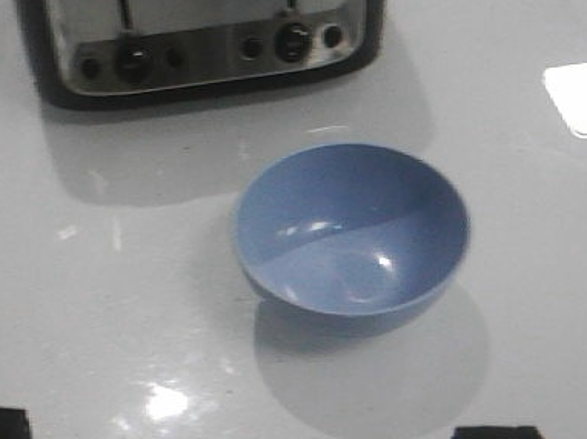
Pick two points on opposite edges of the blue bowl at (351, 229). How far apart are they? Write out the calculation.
True size ≈ 13.0 cm
Opposite edges: (237, 213), (464, 251)
Size in pixels = √((464 - 237)² + (251 - 213)²) = 230 px
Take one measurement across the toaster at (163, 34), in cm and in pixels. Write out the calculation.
True size ≈ 25.3 cm
Opposite edges: (26, 34), (380, 34)
Size in pixels = 380 - 26 = 354 px
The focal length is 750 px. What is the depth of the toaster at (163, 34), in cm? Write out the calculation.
Depth = focal length × true size / size in pixels = 750 × 25.3 / 354 = 53.6 cm
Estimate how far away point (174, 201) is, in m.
0.52
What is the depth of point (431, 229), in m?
0.45
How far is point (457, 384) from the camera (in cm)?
41.9
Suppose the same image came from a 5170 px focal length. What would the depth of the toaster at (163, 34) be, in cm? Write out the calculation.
Depth = focal length × true size / size in pixels = 5170 × 25.3 / 354 = 369.5 cm
